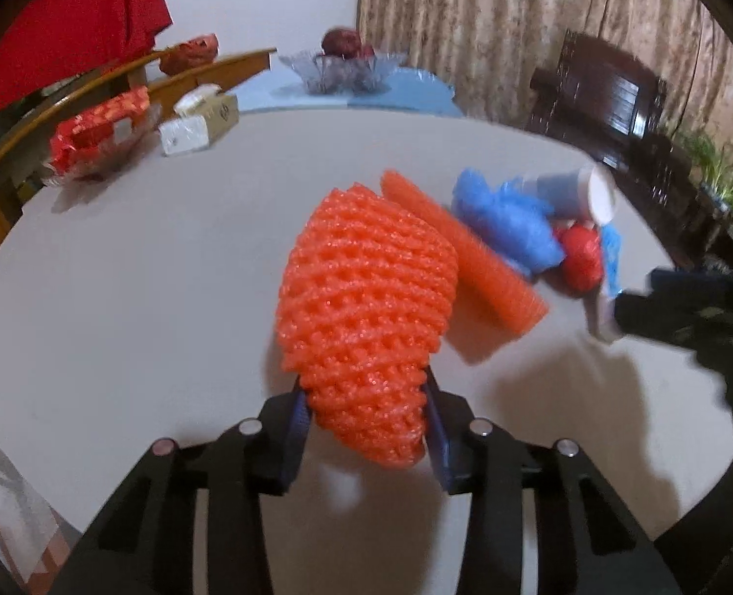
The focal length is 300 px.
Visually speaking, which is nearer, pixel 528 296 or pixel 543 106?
pixel 528 296

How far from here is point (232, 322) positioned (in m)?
0.18

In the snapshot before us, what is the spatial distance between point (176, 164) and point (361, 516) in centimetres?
45.3

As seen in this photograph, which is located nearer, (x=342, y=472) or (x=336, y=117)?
(x=342, y=472)

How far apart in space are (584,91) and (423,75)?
4.151 ft

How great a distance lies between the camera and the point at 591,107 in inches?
43.70

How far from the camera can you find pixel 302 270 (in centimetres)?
10.1

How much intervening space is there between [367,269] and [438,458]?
6.6 centimetres

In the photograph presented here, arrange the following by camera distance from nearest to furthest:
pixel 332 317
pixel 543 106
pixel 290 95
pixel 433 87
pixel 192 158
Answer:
pixel 332 317
pixel 192 158
pixel 290 95
pixel 433 87
pixel 543 106

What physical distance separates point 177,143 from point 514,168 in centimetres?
48.0

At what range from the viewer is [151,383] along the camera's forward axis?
0.15 m

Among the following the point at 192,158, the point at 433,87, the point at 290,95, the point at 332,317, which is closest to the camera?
the point at 332,317

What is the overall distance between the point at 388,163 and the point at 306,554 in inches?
13.79

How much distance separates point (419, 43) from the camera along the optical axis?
5.319ft

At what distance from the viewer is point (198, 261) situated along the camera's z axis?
214 mm

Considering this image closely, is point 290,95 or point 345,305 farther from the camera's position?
point 290,95

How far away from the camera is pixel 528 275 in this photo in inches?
7.79

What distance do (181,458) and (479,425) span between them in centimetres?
8.7

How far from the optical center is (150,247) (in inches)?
8.88

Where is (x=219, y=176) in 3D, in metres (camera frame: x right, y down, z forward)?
(-0.171, -0.141, 0.300)

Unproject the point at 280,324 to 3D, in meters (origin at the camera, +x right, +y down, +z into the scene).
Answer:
(-0.030, 0.009, 0.101)

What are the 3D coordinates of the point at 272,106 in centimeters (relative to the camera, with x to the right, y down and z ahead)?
(-17.8, -36.3, 46.7)

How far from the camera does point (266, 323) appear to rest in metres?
0.18
